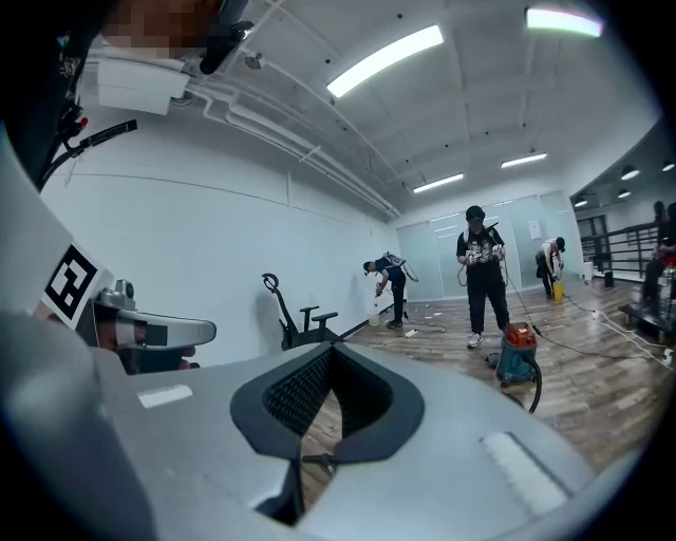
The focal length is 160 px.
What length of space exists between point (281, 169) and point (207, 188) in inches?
45.98

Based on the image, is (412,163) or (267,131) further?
(412,163)

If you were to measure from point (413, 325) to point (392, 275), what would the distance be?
0.997m

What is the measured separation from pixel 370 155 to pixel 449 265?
3.538 m

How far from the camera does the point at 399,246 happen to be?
4.891 metres

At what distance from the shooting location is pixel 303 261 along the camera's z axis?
87.61 inches

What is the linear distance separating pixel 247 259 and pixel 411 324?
2.806 metres

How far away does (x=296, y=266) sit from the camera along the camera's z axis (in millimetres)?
2116

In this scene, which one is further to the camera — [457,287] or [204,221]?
[457,287]

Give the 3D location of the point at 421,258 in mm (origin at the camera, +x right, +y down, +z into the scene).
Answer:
(2558, -228, 4435)

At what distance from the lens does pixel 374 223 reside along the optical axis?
432.5 cm

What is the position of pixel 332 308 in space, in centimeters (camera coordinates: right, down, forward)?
(-6.2, 67.2, 250.7)

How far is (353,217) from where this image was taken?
350.5cm

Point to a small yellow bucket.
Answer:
[557, 292]

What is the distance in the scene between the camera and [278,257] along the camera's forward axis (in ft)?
6.340

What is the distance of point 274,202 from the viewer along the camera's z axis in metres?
1.987

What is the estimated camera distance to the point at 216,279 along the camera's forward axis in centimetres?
134.5

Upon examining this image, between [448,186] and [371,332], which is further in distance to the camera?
[448,186]
